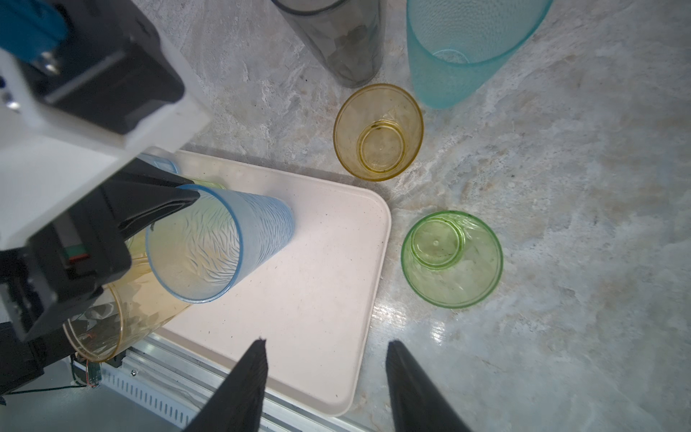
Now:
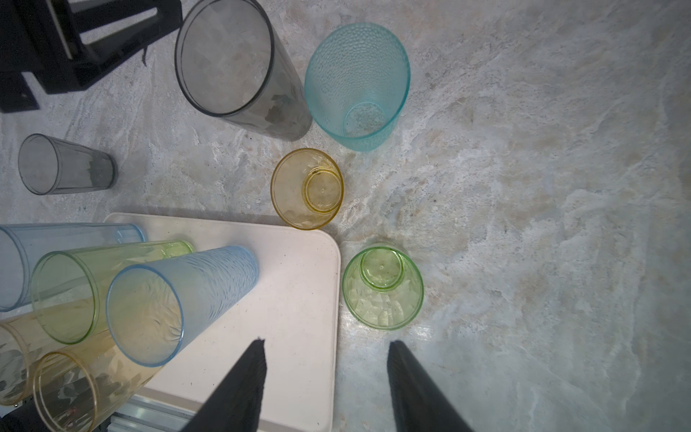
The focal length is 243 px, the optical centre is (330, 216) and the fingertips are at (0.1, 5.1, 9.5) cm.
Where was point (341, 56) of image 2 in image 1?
out of view
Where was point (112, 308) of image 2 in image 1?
[151, 233]
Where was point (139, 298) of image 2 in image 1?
[177, 232]
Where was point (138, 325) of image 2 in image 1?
[174, 259]
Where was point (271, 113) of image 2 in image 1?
[349, 36]
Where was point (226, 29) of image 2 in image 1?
out of view
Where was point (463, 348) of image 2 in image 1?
[515, 346]
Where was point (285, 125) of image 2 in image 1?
[356, 59]
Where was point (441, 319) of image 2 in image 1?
[495, 311]
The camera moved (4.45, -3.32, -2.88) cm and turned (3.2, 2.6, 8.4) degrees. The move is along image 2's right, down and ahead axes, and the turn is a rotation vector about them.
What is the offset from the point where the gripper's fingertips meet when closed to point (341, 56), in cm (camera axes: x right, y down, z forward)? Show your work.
Match in image 1: out of view, so can't triangulate
Depth by eye ~ 20.5 cm
Right of the camera ~ 1.0 cm
Down from the camera ~ -12.6 cm
From the fingertips = (right, down, depth) - fingertips = (1.0, -12.6, 20.5) - (0.1, 5.1, 9.5) = (0.9, -17.7, 11.0) cm
Between the fingers? no
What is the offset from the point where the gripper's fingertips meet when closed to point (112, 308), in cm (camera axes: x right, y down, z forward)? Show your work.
Match in image 1: (151, 233)
Lens distortion: small, but non-square pixels can throw off triangulation
Depth by eye ~ 21.9 cm
Right of the camera ~ -19.7 cm
Down from the camera ~ 7.8 cm
From the fingertips = (right, down, depth) - fingertips = (-19.7, 7.8, 21.9) - (0.1, 5.1, 9.5) = (-19.8, 2.7, 12.4) cm
Between the fingers? no
